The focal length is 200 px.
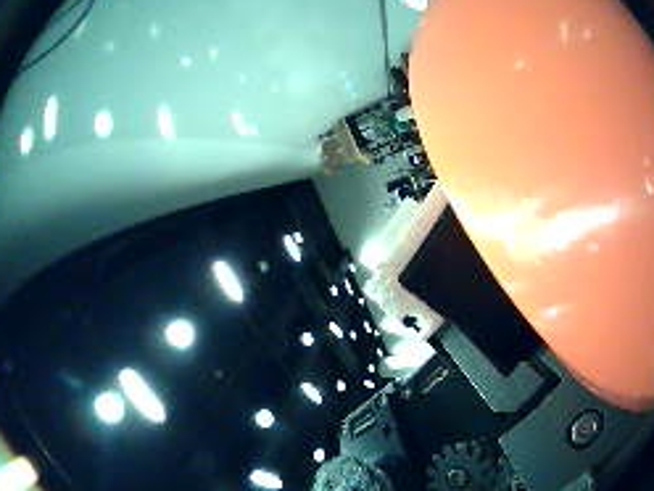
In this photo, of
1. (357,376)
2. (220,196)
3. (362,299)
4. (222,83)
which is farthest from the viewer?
(362,299)

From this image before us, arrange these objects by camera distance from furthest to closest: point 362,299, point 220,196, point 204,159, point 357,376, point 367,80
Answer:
point 362,299 > point 357,376 > point 220,196 > point 204,159 > point 367,80

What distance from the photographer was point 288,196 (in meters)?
5.402

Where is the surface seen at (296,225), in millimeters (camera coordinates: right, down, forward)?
(-819, -527, 5352)

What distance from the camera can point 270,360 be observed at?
342.5cm

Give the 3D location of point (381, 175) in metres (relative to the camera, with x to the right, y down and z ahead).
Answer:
(1.519, -1.986, 5.345)

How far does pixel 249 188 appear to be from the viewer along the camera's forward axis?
393.7 centimetres

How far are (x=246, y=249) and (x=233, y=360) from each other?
2.060 meters

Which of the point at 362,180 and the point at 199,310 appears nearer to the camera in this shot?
the point at 199,310

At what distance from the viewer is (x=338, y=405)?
431.5 cm

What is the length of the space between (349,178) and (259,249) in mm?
3471

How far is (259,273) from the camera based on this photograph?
155.93 inches

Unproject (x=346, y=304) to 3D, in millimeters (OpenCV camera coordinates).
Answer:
(605, 1873, 6153)

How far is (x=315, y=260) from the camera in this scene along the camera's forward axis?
558.4 cm

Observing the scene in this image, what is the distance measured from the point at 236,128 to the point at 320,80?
0.704 m

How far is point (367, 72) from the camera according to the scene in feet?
3.631

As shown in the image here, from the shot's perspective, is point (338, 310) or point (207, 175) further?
point (338, 310)

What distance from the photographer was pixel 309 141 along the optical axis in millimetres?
2383

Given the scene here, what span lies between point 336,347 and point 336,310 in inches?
41.03

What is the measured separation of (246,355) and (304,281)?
2.226m

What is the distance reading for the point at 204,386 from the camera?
7.812 feet

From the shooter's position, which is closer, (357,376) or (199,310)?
(199,310)

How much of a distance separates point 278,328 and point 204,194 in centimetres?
283.1
